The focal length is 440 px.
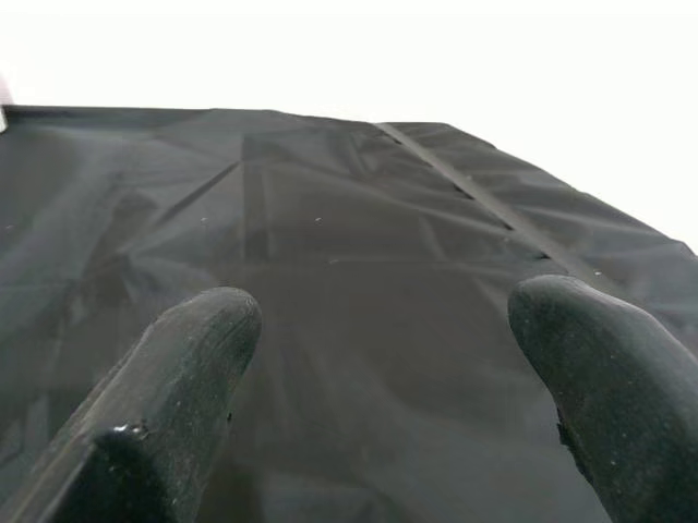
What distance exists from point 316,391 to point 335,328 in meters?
0.035

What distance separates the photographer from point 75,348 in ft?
0.593

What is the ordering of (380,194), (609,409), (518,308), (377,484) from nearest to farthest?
(609,409), (518,308), (377,484), (380,194)

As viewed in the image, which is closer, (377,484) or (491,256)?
(377,484)

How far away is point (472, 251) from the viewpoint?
0.242 m

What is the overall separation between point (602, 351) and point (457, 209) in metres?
0.221

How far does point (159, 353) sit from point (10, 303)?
17.3cm

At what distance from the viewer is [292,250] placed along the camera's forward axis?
24.9 cm

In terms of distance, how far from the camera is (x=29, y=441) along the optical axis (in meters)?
0.145

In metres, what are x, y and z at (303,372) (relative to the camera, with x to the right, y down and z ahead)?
(-0.018, 0.047, 0.176)

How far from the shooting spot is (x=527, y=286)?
0.093 m

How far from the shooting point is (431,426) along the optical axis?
15.9cm

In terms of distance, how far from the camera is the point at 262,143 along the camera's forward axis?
38.3cm

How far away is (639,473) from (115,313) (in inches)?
7.91

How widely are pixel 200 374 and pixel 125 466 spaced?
0.016m

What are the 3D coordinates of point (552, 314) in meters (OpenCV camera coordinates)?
(0.038, 0.011, 0.082)

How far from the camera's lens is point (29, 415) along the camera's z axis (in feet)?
0.502

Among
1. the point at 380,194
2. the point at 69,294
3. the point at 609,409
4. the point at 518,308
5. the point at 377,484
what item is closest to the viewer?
the point at 609,409

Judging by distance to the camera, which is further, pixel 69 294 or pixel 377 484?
pixel 69 294

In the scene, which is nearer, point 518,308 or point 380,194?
point 518,308

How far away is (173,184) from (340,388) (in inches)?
7.82

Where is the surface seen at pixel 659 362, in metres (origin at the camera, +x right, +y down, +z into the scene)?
(0.043, 0.015, 0.061)

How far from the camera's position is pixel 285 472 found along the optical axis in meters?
0.141
